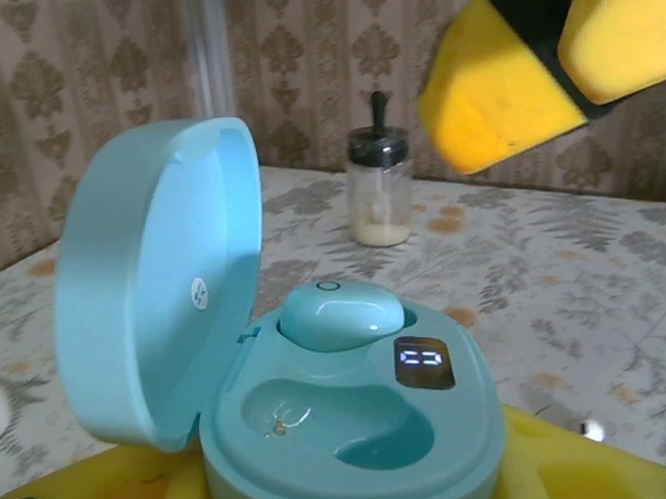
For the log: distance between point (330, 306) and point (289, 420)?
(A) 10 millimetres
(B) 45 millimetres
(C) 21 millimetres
(C) 21 millimetres

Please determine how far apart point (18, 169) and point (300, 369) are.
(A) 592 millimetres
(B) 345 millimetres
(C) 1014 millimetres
(A) 592 millimetres

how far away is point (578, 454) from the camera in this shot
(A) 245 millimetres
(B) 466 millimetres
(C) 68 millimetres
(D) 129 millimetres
(C) 68 millimetres

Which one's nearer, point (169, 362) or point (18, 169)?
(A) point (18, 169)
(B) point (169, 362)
(B) point (169, 362)

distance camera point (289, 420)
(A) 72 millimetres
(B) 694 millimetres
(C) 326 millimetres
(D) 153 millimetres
(A) 72 millimetres

